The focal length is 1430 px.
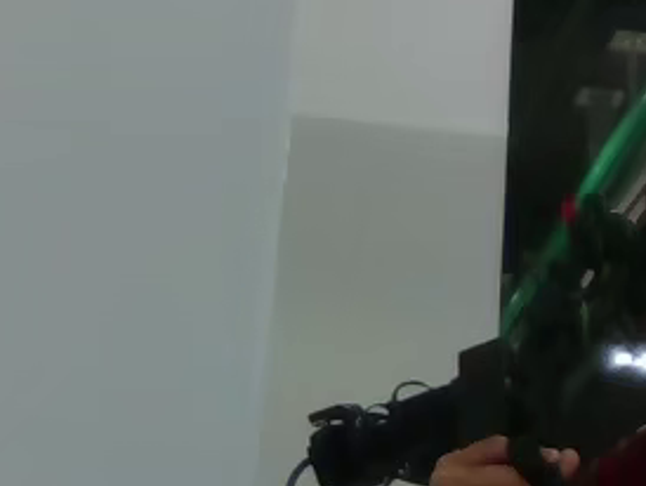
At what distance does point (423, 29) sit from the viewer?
200.8 centimetres

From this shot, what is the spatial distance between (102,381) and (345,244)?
1.064 meters

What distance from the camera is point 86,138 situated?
2.972 feet

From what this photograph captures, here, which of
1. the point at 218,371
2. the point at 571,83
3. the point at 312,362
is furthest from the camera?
the point at 571,83

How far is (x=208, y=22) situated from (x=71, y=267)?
19.3cm

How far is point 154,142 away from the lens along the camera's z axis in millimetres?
912

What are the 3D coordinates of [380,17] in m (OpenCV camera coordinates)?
(0.078, -0.309, 2.004)

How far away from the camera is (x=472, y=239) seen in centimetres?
192.6

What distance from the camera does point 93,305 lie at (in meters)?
0.867

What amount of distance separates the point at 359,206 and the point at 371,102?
149 mm

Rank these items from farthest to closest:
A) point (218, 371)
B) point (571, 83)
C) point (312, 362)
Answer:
point (571, 83), point (312, 362), point (218, 371)

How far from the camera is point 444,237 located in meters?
1.920

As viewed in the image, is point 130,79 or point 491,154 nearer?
point 130,79

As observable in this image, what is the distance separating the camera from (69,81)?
3.012 ft

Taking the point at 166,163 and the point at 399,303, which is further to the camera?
the point at 399,303

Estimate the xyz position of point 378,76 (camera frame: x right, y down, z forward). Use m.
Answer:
(0.074, -0.225, 1.976)

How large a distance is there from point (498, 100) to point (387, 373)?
0.414 metres

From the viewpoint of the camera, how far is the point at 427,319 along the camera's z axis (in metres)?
1.884

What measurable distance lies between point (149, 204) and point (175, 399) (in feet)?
0.421

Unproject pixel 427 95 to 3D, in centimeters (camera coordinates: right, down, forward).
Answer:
(14.1, -19.9, 197.7)

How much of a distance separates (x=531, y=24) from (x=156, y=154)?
11.568 ft

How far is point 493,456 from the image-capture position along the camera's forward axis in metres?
0.987

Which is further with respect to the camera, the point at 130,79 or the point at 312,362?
the point at 312,362
